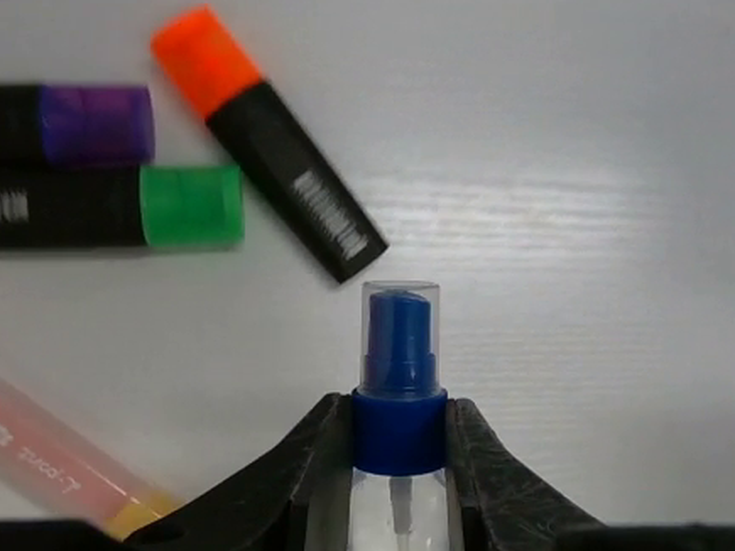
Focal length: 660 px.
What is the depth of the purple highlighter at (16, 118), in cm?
21.2
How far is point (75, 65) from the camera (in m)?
0.227
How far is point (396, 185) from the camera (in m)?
0.249
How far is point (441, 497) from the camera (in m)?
0.146
